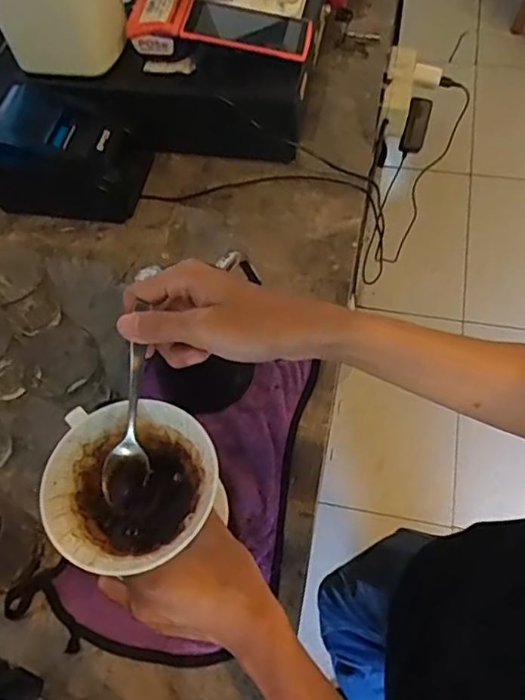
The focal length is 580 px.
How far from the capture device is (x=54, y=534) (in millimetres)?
366

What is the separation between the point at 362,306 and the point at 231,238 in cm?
104.7

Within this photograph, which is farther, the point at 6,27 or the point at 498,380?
the point at 6,27

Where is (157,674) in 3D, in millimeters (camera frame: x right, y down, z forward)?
(-88, 271, 482)

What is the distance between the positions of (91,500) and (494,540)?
0.37 metres

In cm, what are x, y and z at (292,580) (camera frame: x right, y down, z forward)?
(2.7, 20.5, 51.5)

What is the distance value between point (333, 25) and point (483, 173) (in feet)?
4.35

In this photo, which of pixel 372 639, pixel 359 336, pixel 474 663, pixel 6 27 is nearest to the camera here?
pixel 359 336

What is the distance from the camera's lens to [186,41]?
68.9cm

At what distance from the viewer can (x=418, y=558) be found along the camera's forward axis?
627 millimetres

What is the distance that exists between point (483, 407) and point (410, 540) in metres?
0.35

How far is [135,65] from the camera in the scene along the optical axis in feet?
2.37

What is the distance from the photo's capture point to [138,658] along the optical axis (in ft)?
1.60

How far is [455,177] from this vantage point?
2011 millimetres

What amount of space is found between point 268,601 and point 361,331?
0.20 metres

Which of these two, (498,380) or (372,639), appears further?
(372,639)

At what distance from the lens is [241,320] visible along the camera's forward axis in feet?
1.17

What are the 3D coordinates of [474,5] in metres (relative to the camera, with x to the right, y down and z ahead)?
(0.779, -1.267, 2.148)

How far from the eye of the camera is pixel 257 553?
0.52 meters

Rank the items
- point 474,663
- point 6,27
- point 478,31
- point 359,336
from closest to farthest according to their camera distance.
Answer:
point 359,336 → point 474,663 → point 6,27 → point 478,31

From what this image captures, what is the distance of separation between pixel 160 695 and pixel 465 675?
0.25 metres

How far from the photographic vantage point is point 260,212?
0.74m
